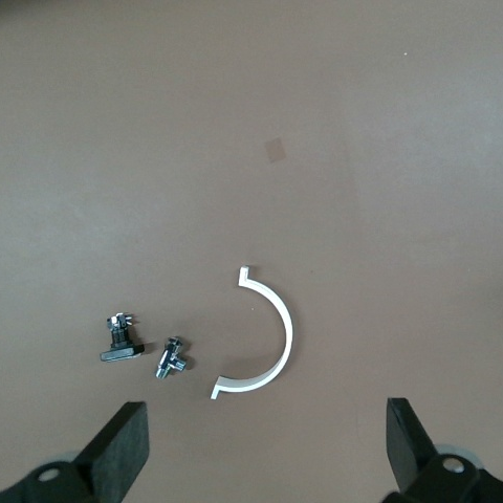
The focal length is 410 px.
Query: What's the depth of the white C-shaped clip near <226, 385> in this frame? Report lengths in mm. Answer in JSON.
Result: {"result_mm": 575}
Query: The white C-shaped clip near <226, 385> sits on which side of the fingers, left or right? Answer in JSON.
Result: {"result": "left"}
